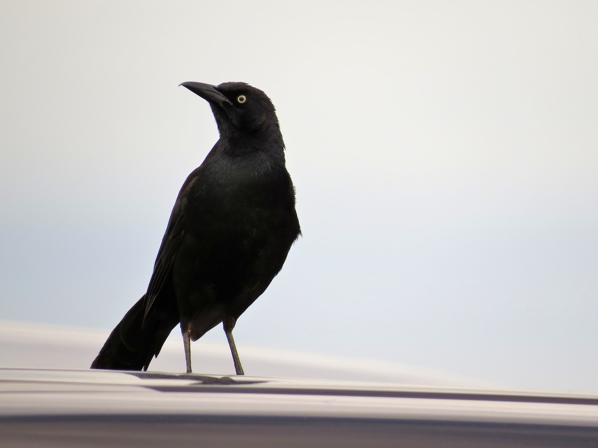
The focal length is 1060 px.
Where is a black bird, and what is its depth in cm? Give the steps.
Pixel: (216, 235)
Endpoints: (146, 368), (273, 105)
Span in the image = sqrt((273 - 146)**2 + (368 - 105)**2) = 292 px
Physical span ~ 25.0 cm
Depth = focal length * physical span / span in the image = 1060 * 25.0 / 292 = 90.8 cm
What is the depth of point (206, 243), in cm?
89.3
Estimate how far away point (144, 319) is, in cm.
91.9
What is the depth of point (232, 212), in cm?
88.3
